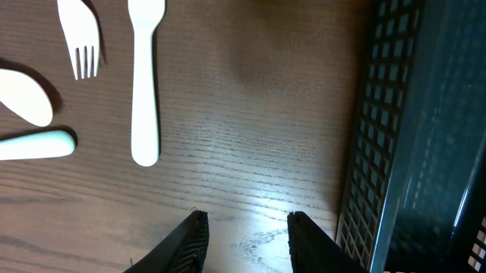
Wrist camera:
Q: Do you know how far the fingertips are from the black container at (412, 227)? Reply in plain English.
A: The gap is 7.6 inches.
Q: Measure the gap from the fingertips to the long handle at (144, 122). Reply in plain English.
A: About 5.2 inches from the long handle at (144, 122).
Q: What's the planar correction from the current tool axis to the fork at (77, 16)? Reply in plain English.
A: Roughly 4.7 inches to the left and 2.9 inches up.
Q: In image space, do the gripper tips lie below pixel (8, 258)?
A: No.
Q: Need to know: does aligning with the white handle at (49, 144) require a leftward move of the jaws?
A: Yes
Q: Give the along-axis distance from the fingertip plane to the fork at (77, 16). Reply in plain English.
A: Something like 4.8 inches.
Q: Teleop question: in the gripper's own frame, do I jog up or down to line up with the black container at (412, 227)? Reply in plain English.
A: In the gripper's own frame, the vertical direction toward the black container at (412, 227) is down.
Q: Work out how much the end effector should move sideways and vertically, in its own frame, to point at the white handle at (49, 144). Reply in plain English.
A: To center the white handle at (49, 144) on the tool axis, the gripper moves 6.3 inches to the left and 0.8 inches down.
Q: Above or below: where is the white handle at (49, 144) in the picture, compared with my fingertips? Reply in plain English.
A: In the picture, the white handle at (49, 144) is above the fingertips.
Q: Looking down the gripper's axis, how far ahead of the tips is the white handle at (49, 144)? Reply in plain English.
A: 4.2 inches or so.
